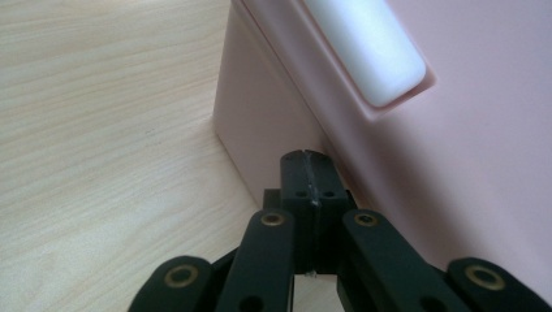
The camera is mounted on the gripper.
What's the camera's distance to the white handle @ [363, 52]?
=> roughly 7.8cm
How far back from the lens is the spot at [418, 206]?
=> roughly 8.4cm
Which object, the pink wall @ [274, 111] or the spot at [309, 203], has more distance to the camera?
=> the pink wall @ [274, 111]
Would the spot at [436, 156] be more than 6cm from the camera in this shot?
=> yes
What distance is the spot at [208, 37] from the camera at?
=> roughly 24.1cm
